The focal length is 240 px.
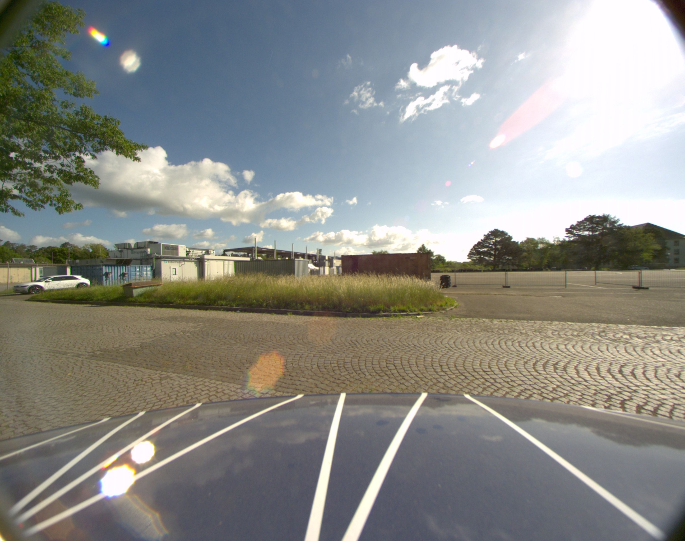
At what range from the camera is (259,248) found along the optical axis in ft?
186

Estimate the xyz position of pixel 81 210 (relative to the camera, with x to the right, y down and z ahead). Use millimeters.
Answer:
(-13125, -3155, 12043)

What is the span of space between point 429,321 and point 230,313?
8282 mm

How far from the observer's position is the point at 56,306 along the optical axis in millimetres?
13916

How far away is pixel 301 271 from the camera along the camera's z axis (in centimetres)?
1966

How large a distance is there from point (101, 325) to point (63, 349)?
3076 mm

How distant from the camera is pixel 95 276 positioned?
26406 mm

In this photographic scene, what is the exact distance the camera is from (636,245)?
75573 mm

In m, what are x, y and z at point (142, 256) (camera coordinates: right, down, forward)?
(-27.75, -2.32, 33.22)

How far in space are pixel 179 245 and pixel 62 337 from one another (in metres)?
31.5

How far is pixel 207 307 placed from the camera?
11.4 meters

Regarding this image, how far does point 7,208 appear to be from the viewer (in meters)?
10.7

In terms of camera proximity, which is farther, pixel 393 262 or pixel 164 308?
pixel 393 262

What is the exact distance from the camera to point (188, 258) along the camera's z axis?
34.7 m

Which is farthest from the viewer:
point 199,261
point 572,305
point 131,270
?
point 199,261

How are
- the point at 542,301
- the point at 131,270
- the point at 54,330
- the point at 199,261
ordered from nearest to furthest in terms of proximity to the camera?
the point at 54,330 → the point at 542,301 → the point at 131,270 → the point at 199,261

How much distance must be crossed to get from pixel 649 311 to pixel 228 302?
16816 mm

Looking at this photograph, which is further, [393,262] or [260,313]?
[393,262]

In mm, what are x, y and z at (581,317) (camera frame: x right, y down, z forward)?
(7979, 1482, 8080)

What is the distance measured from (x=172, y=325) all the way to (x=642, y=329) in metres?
13.8

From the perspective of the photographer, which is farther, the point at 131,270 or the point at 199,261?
the point at 199,261

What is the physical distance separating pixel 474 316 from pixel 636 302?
28.9 ft

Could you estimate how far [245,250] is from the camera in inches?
2357
